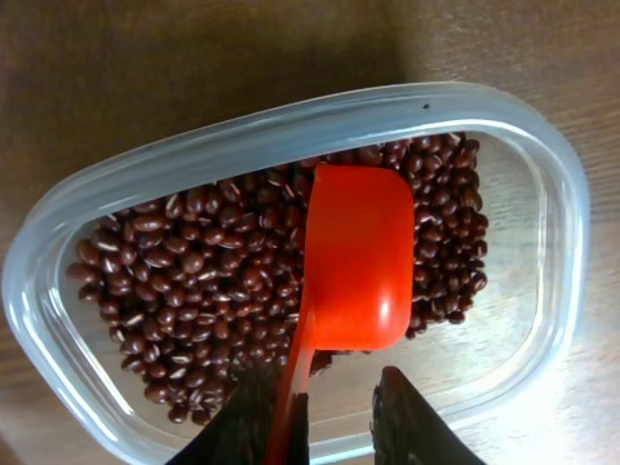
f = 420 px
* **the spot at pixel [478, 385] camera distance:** 24.6 cm.
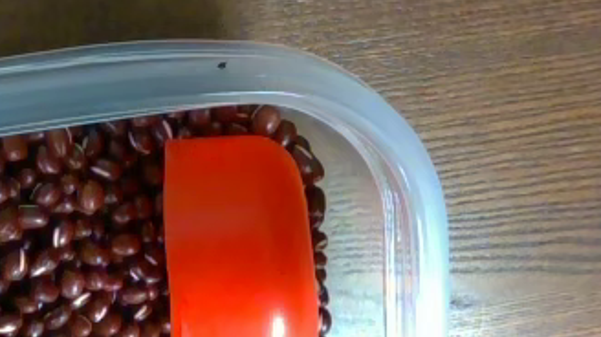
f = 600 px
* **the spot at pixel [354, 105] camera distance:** 11.2 cm.
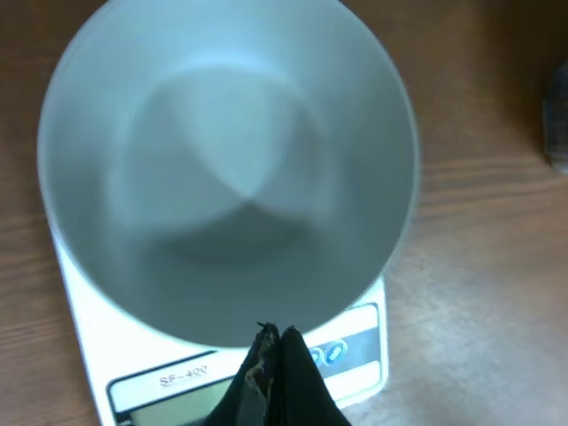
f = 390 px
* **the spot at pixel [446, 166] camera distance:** 24.6 cm.
